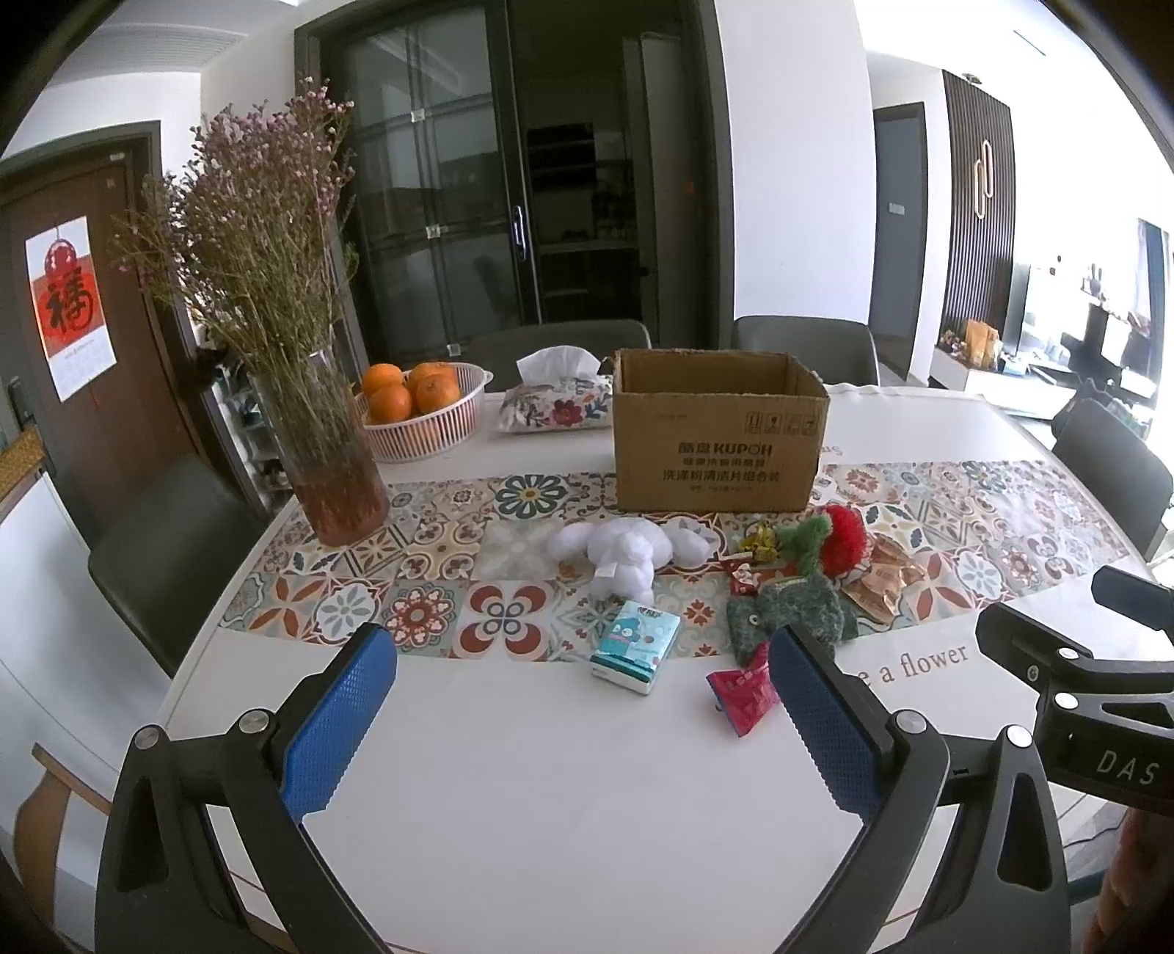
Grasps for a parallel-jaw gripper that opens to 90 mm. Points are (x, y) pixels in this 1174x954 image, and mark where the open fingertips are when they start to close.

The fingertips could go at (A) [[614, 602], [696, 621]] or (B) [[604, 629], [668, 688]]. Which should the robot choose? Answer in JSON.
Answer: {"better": "B", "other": "slips"}

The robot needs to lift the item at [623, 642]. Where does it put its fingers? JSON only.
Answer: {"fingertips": [[597, 638], [677, 666]]}

